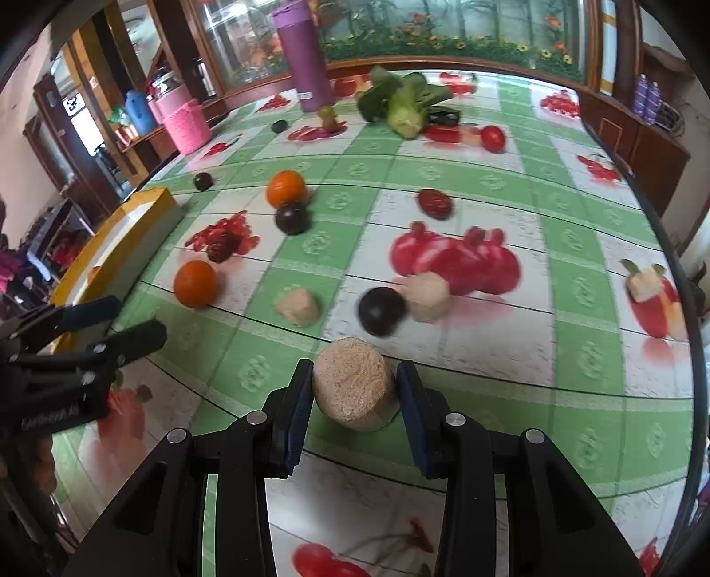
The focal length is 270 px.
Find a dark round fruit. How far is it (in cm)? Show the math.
Position in the image: (380, 307)
Endpoints: (366, 330), (394, 290)
Size in pixels = √((394 - 366)² + (330 - 290)²) = 49 px
Real size ≈ 2.5 cm
Depth = focal length · real size / size in pixels = 270 · 2.5 / 49 = 13.8 cm
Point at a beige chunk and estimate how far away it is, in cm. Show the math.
Position in the image: (353, 385)
Endpoints: (315, 398), (390, 374)
Size in pixels = √((390 - 315)² + (398 - 374)²) = 79 px
Real size ≈ 3.2 cm
Depth = focal length · real size / size in pixels = 270 · 3.2 / 79 = 10.9 cm
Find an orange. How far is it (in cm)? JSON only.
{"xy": [195, 283], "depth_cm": 16.5}
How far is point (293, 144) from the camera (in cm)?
31.1
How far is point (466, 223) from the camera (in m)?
0.182
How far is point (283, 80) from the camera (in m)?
0.944
